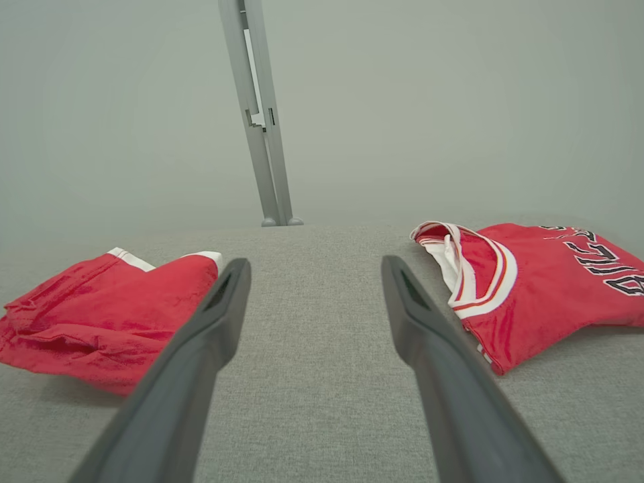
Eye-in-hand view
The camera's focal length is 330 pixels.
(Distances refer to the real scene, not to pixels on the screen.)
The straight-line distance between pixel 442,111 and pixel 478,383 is 70.8 cm.
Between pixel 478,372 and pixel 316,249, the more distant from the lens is pixel 316,249.
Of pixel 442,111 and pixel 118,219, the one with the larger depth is pixel 118,219.
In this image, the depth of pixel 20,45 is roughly 65.8 cm.
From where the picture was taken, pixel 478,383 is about 6.9 cm away.
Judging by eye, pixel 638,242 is 79.6 cm from the camera.
